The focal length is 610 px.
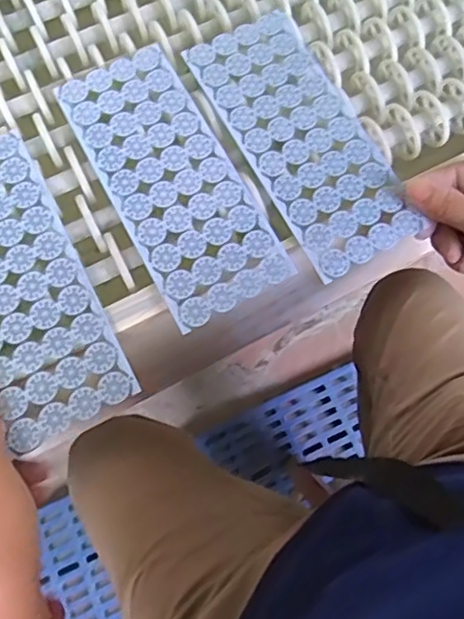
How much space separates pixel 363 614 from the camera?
11.73 inches

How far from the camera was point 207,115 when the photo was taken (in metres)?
0.40

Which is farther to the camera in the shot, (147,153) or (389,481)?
(389,481)

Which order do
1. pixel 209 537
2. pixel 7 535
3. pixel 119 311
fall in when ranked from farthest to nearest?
pixel 209 537, pixel 119 311, pixel 7 535

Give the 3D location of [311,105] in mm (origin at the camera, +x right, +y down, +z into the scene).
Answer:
(54, -137, 399)

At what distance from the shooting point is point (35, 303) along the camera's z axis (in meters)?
0.37

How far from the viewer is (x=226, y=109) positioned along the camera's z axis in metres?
0.40

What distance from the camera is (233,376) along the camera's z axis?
50.35 inches

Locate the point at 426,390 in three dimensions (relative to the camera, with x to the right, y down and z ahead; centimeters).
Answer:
(18.5, 7.5, 59.1)

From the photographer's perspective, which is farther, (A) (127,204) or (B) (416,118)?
(B) (416,118)

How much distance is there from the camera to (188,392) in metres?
1.27

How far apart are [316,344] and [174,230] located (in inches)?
37.37

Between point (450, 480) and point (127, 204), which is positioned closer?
point (127, 204)

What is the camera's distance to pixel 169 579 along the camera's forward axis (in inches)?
21.37

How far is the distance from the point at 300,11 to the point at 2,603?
41.9 centimetres

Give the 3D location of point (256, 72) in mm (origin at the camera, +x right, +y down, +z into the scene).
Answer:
(17, -163, 406)

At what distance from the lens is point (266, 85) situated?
1.322 feet

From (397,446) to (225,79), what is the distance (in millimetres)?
368

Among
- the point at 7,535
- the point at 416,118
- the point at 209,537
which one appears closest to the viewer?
the point at 7,535

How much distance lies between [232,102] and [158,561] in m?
0.39

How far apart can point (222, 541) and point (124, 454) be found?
17.5 centimetres

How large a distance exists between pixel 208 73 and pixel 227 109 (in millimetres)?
30

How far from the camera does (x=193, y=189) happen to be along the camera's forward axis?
0.39 metres
